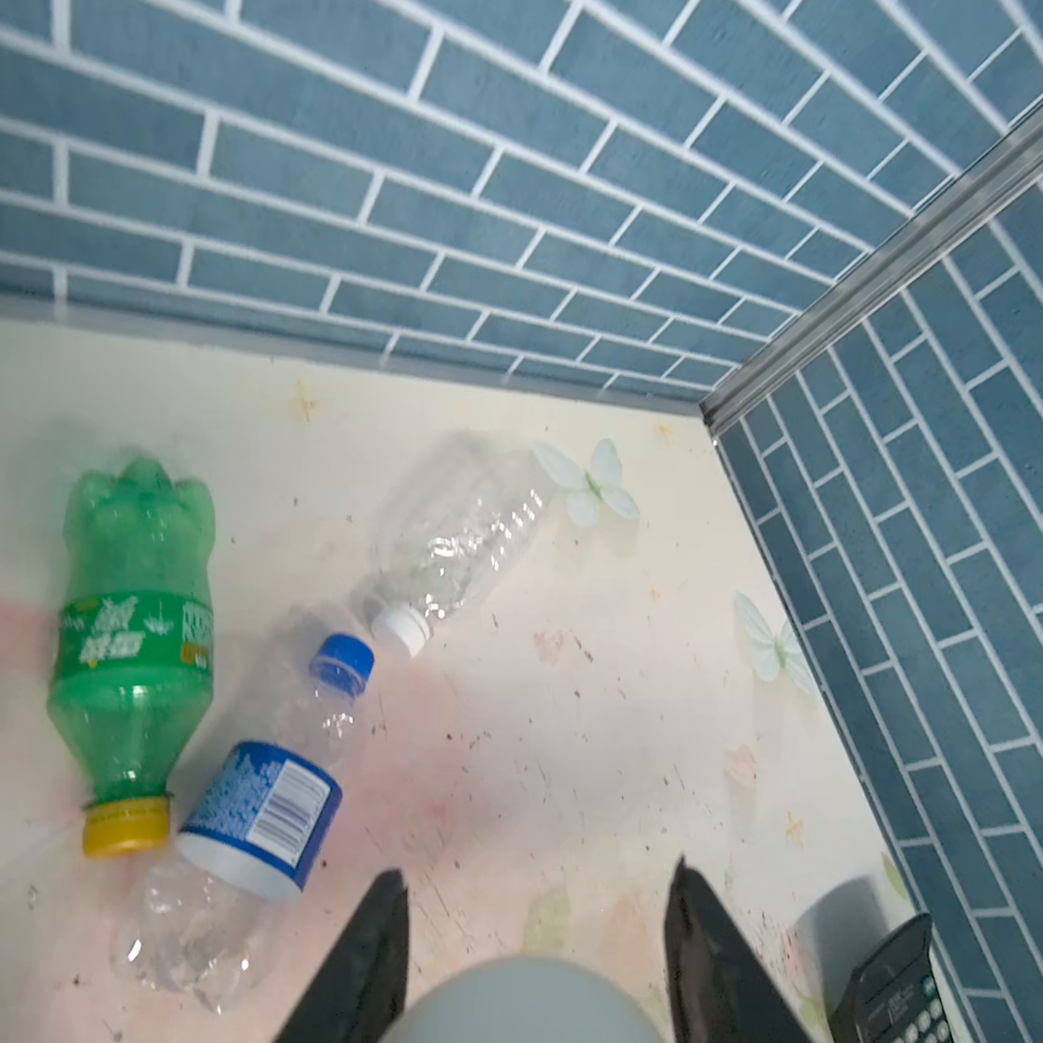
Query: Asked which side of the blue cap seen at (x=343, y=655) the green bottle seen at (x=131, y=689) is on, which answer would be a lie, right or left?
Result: Right.
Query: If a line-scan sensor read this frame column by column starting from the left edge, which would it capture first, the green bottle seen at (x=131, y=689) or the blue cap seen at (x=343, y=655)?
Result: The green bottle.
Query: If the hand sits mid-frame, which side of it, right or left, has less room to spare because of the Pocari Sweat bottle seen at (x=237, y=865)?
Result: Left.
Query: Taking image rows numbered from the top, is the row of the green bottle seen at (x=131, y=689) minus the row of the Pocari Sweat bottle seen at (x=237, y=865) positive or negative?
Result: Negative.
